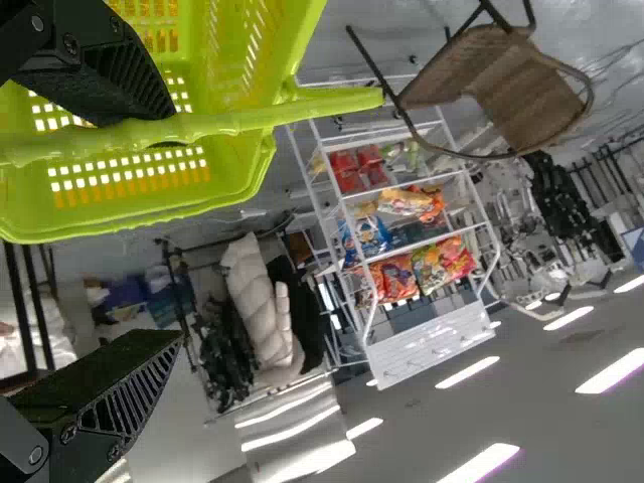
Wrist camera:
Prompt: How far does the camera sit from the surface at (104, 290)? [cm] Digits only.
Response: 376.5

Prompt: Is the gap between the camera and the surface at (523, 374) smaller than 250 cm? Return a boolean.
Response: False

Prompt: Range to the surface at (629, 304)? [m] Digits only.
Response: 6.367

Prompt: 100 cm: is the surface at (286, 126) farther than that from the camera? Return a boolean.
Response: True

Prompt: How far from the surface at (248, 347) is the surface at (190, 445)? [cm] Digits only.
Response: 186.3

